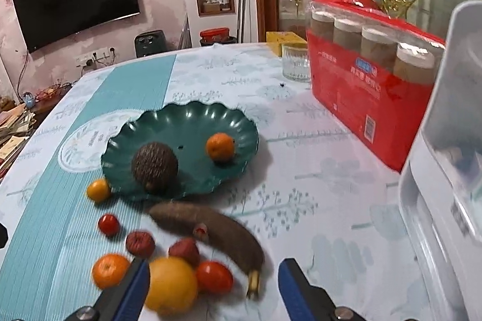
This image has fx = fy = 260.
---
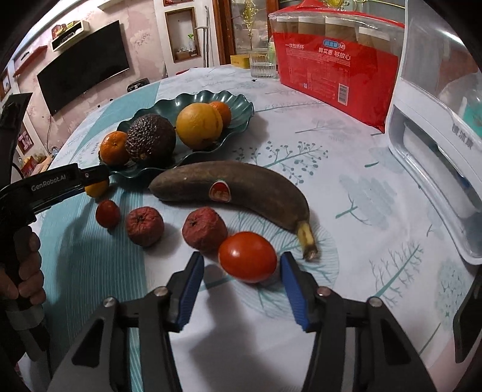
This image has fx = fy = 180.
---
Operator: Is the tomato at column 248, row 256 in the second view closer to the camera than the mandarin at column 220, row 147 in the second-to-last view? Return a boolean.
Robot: True
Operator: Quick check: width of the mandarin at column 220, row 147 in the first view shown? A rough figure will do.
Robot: Approximately 41mm
